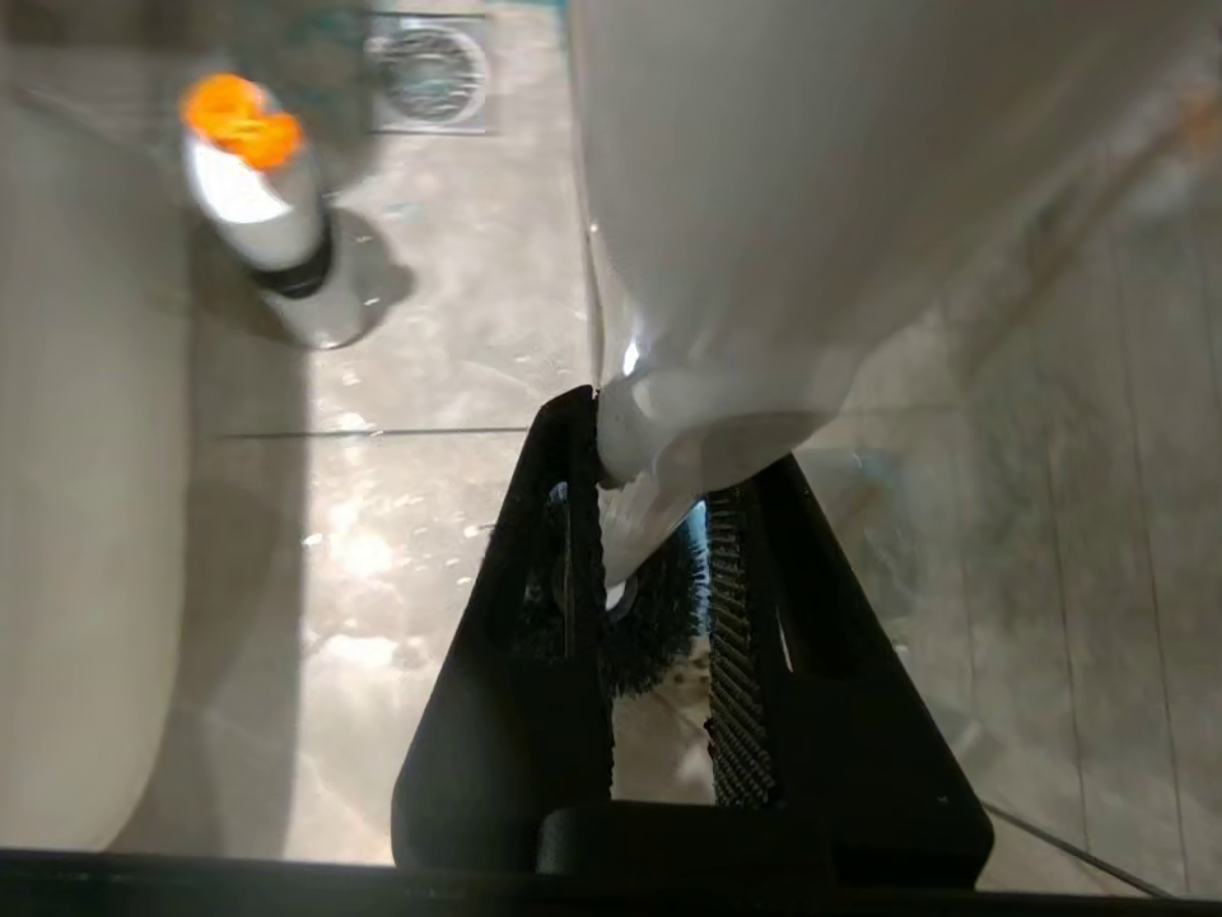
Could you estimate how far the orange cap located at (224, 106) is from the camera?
37.0 cm

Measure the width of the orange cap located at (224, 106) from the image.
3.1 cm

